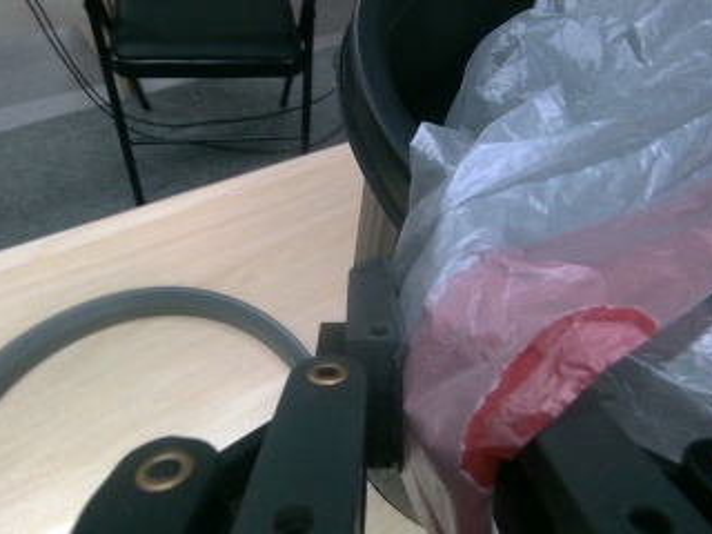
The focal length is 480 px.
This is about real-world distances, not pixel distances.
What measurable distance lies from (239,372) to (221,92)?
1.433 meters

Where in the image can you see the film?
(601, 277)

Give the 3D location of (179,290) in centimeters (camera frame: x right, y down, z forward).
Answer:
(-13.5, 1.8, 36.9)

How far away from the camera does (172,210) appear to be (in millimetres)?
432

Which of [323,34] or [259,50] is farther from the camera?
[323,34]

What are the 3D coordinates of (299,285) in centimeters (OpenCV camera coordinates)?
(-4.7, 1.6, 40.5)

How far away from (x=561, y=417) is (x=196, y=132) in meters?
1.539

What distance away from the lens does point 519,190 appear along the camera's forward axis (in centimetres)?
8.6

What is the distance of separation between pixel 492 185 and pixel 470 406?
43 millimetres

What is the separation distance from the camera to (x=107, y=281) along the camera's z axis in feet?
1.253

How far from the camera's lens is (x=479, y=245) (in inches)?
3.16

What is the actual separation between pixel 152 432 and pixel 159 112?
1379mm

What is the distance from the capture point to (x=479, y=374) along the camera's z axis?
66 mm

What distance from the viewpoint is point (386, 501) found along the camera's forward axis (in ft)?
1.028

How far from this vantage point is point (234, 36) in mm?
1046

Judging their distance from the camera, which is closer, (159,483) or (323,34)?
(159,483)

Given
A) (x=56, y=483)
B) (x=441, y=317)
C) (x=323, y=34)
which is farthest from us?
(x=323, y=34)

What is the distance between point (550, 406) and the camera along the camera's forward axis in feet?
0.203
